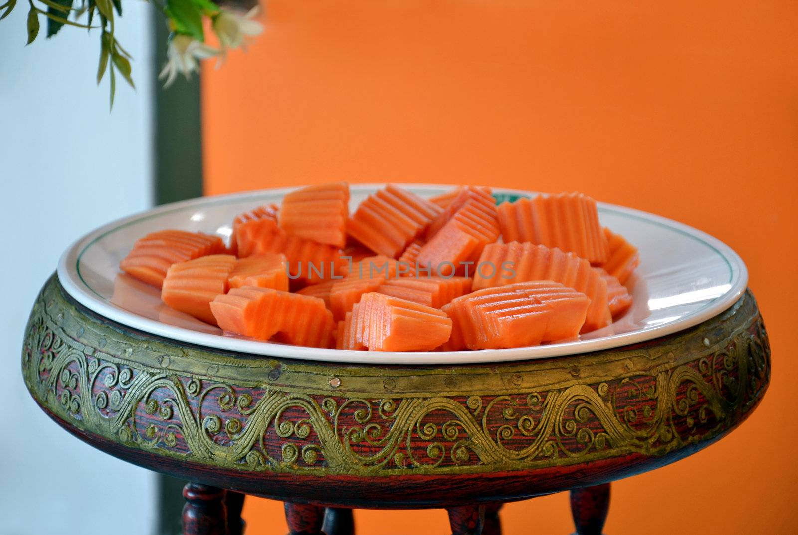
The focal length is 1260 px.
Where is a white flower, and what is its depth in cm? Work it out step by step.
Pixel: (183, 57)
Opposite edges: (158, 78), (204, 43)
Size in the image = √((204 − 158)² + (78 − 43)²) = 58 px
Real size ≈ 2.8 cm
Depth = focal length × real size ÷ size in the image = 1260 × 2.8 ÷ 58 = 60.8 cm
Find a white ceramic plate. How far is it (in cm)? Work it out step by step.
Pixel: (657, 285)
Opposite edges: (58, 275), (743, 285)
Size in the image = √((743 − 58)² + (285 − 275)²) = 685 px
Real size ≈ 31.9 cm
Depth = focal length × real size ÷ size in the image = 1260 × 31.9 ÷ 685 = 58.7 cm
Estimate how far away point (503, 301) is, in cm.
52.4
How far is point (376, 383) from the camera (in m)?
0.47
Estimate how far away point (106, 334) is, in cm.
51.0
